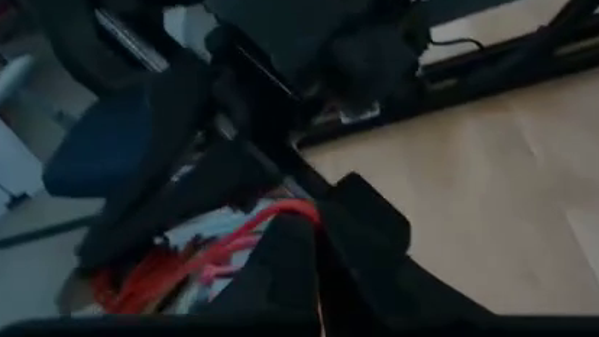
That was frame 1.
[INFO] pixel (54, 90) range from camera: 2.95 m
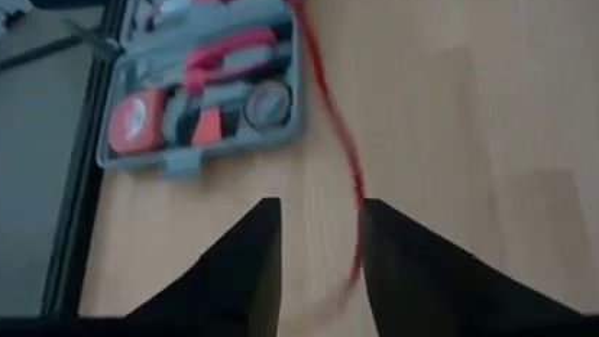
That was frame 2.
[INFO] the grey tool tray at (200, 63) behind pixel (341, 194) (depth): 0.08 m
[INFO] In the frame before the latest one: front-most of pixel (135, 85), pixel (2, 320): pixel (135, 85)
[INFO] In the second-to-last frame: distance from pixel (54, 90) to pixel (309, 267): 3.33 m
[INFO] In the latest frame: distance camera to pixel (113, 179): 0.44 m
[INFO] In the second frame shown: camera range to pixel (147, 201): 0.41 m
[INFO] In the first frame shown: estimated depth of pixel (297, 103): 0.20 m
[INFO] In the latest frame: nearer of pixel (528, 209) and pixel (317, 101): pixel (528, 209)
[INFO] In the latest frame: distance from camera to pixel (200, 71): 0.41 m
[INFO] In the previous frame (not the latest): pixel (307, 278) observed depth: 0.07 m
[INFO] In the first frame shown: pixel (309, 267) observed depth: 0.07 m
